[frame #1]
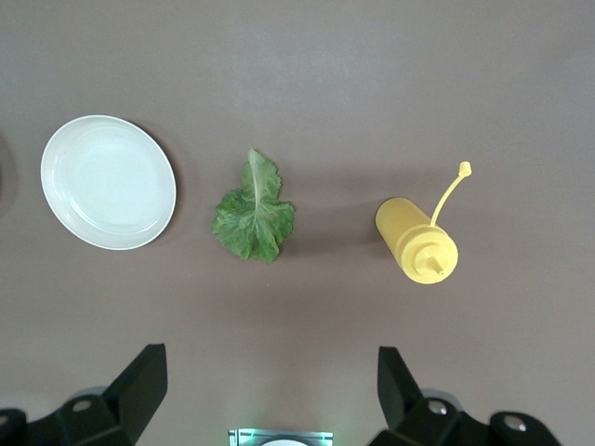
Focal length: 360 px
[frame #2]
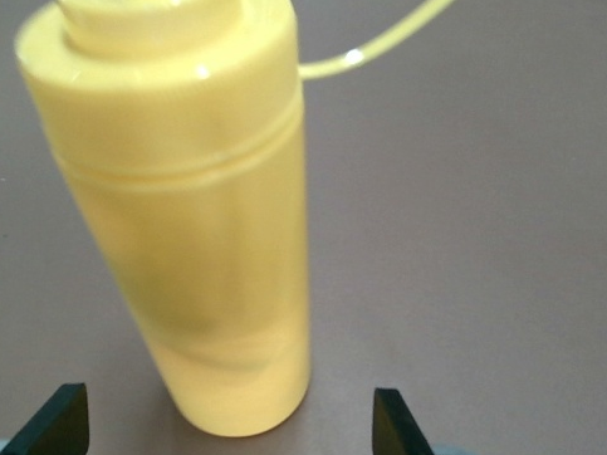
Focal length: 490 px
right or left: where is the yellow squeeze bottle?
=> left
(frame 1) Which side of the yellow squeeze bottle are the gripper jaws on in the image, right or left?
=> left
